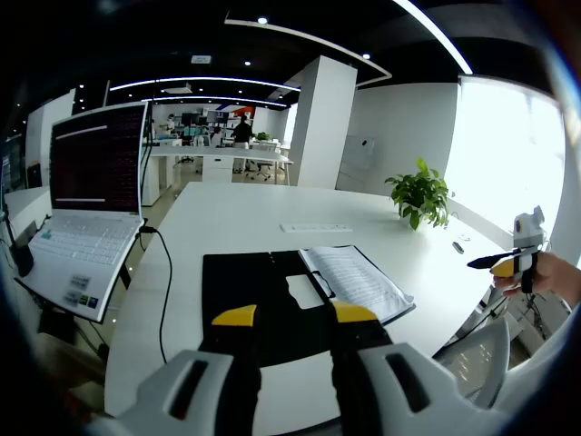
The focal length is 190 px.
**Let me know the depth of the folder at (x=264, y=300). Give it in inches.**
13.6

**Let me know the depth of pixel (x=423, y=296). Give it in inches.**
15.7

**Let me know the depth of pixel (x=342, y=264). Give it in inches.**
18.6

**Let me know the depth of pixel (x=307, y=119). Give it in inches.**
105.7

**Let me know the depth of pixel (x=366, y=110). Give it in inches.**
129.6

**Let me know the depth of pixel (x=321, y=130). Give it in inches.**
109.2

